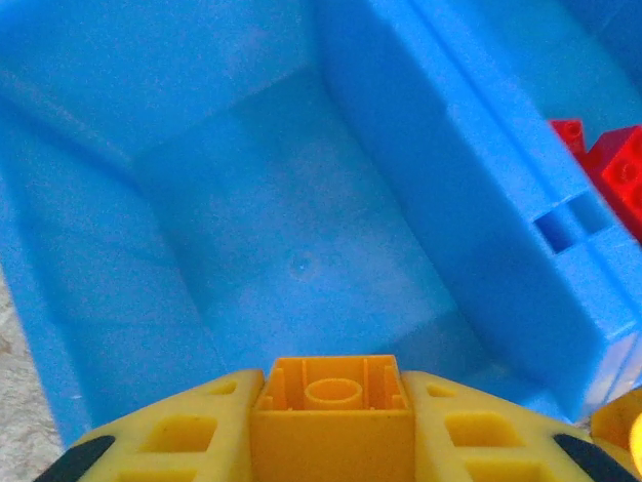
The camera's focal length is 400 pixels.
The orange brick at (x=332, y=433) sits 0.07 m from the camera.
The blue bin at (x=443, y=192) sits 0.16 m from the camera.
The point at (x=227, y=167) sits 0.24 m from the camera.
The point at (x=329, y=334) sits 0.21 m from the camera.
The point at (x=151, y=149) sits 0.24 m from the camera.
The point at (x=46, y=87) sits 0.17 m from the camera.
